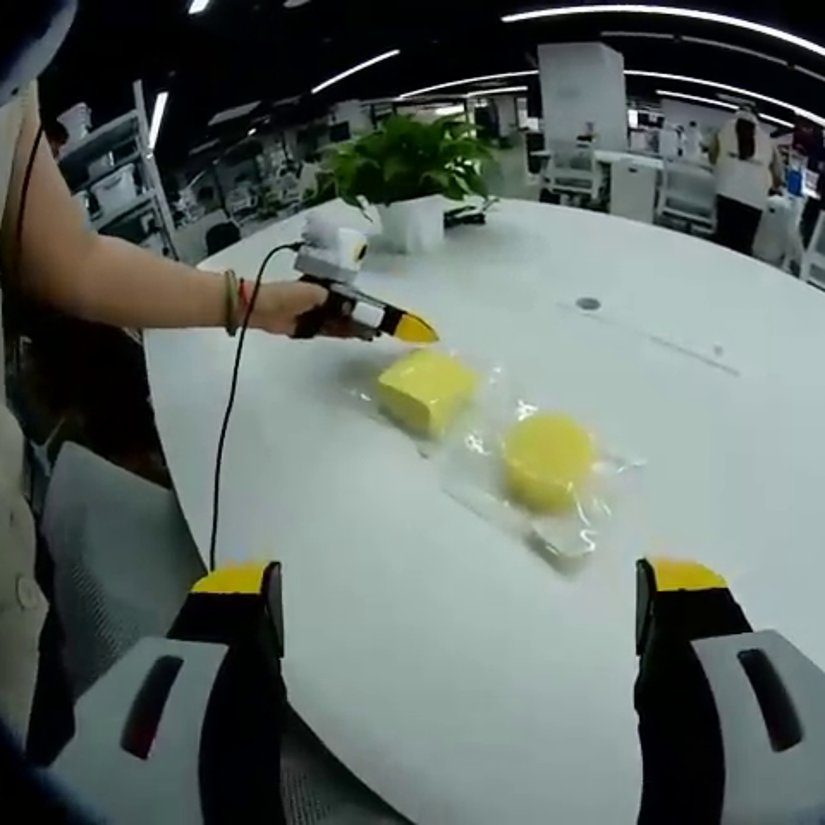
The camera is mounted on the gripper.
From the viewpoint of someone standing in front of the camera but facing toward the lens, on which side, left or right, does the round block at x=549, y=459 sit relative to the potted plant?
left
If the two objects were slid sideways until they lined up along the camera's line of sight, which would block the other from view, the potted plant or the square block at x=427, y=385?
the square block
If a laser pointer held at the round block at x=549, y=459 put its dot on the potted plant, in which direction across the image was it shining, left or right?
left
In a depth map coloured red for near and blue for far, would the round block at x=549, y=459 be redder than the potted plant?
yes
